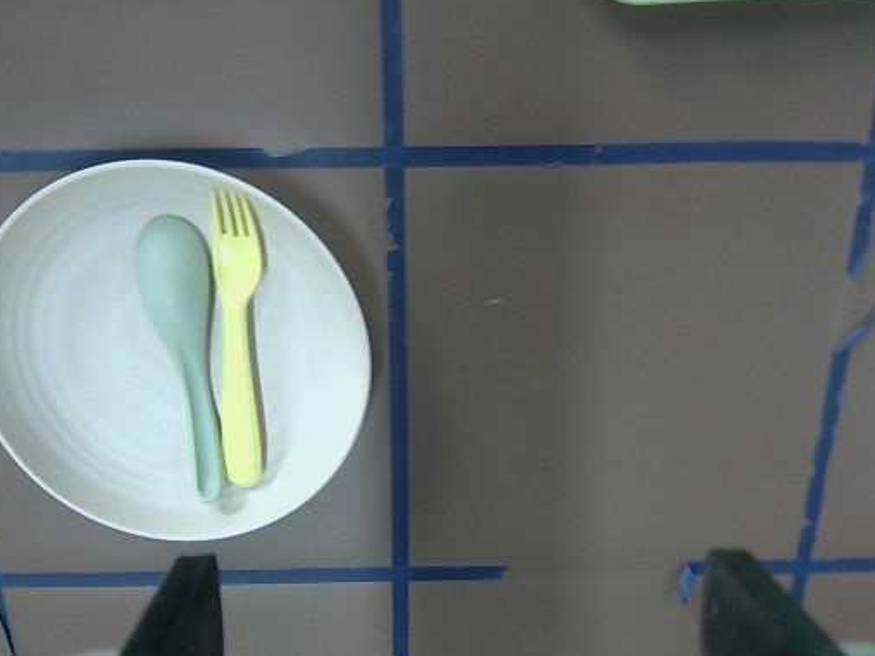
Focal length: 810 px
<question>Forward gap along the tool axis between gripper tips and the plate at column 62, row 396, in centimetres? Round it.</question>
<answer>Roughly 26 centimetres</answer>
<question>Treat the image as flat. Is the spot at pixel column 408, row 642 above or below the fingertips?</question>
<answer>Below</answer>
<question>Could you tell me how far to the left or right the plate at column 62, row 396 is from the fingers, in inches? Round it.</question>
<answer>8 inches left</answer>
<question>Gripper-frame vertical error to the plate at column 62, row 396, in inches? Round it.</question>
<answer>1 inch down</answer>
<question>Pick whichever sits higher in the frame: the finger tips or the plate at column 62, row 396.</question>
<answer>The plate at column 62, row 396</answer>
